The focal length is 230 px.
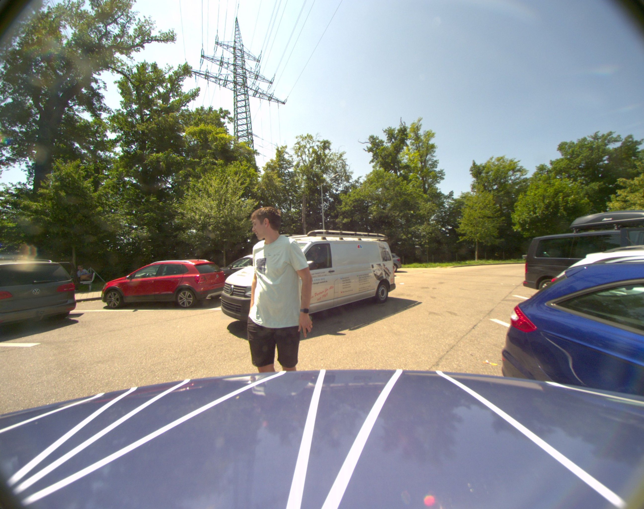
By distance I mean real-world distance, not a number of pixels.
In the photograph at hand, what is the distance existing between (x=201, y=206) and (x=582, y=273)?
1870 cm

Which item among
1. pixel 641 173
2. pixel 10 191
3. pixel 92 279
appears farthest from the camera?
pixel 10 191

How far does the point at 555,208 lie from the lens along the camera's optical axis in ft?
78.1

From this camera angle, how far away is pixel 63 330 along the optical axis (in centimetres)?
551

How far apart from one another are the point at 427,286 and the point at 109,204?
17.8m

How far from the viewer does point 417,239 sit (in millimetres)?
28464

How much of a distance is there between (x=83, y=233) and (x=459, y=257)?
133 ft

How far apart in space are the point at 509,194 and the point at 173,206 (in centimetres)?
5215

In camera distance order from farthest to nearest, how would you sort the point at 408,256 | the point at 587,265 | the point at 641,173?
the point at 408,256
the point at 641,173
the point at 587,265

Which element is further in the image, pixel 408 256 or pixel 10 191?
pixel 408 256

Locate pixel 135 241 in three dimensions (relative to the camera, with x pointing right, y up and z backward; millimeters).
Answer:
(-16213, 1369, -19492)

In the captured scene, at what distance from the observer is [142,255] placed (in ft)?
65.1

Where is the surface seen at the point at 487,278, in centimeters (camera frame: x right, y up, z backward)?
(945, -123, -1305)

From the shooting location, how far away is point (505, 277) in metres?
13.5

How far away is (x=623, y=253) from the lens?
4.40m

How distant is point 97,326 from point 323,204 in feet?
87.8

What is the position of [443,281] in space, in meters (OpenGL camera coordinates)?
(6.59, -1.34, -12.42)

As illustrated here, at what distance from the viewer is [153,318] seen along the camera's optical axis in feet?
21.2

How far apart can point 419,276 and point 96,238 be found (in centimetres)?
1887

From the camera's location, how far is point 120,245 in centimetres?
1863

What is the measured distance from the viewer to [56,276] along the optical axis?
568 cm

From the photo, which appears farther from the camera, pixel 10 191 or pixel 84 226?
pixel 10 191

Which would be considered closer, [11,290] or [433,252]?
[11,290]
